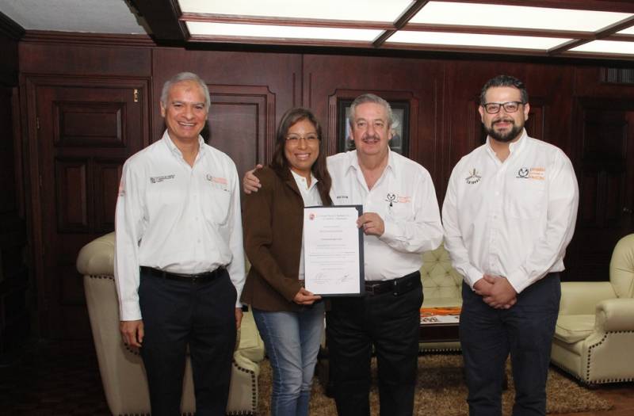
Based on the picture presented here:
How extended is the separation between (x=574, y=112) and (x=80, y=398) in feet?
16.0

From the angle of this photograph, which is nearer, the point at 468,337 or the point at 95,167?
the point at 468,337

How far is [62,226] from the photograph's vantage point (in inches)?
187

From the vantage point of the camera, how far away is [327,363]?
3.49 meters

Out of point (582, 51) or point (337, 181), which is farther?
point (582, 51)

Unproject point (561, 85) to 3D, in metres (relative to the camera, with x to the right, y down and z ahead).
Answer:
(2.34, -1.18, 5.21)

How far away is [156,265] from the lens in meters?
2.02

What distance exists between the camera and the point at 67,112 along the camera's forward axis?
15.3 ft

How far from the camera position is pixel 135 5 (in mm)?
3176

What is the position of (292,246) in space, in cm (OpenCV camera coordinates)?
(-9, 15, 206)

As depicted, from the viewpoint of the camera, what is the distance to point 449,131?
5062 mm

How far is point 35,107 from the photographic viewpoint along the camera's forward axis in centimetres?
462

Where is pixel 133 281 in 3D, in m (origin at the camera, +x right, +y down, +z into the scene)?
(-0.68, 0.27, 2.01)

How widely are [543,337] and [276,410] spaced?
1.10m

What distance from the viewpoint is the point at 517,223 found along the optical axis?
87.1 inches

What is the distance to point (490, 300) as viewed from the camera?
2197 millimetres

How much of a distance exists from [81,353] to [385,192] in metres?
3.36

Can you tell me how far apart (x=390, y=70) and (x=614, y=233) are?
2800 mm

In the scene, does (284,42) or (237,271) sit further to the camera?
(284,42)

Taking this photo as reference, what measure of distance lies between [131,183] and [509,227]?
59.1 inches

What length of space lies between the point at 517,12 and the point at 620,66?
249 centimetres
